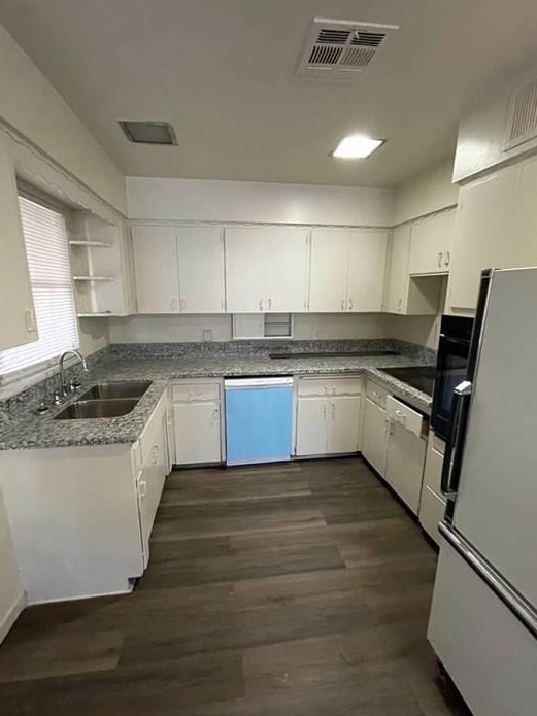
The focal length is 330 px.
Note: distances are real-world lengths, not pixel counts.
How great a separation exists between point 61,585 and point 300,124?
2916 mm

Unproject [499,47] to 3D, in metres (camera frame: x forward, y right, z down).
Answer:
(1.37, 0.95, -1.28)

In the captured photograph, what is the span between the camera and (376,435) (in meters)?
2.91

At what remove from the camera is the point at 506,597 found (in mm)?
1040

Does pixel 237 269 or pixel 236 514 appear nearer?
pixel 236 514

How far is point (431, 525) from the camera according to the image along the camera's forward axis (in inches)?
85.7

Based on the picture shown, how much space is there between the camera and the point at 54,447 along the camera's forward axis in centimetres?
156

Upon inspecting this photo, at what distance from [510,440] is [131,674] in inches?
70.4

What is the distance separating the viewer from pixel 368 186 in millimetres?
3132

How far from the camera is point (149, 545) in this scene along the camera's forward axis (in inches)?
83.1

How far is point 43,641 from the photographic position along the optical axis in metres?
1.52

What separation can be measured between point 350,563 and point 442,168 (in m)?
2.82

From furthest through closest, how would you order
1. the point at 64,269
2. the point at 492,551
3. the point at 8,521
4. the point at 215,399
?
the point at 215,399 → the point at 64,269 → the point at 8,521 → the point at 492,551

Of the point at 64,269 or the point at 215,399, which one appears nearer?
the point at 64,269

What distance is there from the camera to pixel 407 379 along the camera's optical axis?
2675 millimetres

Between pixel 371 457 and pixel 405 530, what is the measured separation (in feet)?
2.53

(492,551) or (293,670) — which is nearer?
(492,551)

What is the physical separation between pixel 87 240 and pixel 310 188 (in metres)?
2.03

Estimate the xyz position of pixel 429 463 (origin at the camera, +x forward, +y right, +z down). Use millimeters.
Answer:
(2180, 1059, 695)

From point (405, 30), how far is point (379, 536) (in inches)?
105

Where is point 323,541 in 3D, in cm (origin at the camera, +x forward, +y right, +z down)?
(220, 36, 123)

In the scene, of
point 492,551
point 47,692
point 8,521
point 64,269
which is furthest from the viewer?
point 64,269

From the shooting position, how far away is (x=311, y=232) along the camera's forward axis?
10.4ft
